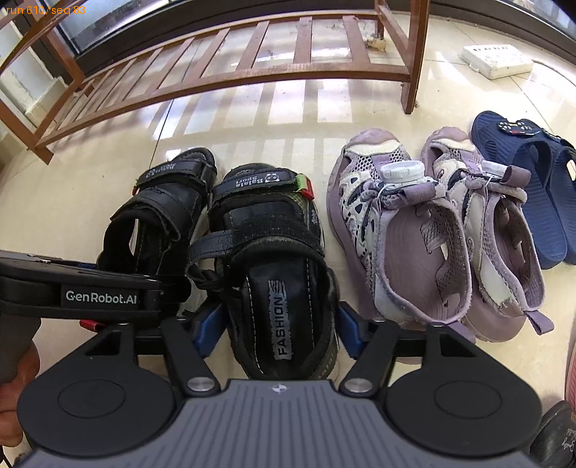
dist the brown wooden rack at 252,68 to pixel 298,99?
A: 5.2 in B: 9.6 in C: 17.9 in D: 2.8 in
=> D
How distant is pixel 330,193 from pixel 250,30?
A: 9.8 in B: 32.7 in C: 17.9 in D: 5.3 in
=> C
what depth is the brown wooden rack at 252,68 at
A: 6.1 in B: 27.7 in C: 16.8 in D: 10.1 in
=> D
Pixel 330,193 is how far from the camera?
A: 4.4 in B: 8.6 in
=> B
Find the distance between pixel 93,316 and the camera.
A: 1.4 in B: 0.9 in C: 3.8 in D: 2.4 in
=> C
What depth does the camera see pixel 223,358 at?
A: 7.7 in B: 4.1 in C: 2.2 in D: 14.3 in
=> A
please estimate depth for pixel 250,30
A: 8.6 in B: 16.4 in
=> B
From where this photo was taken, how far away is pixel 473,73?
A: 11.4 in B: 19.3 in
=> A
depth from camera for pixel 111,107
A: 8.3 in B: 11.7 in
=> B
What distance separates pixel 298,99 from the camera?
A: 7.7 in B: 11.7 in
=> B
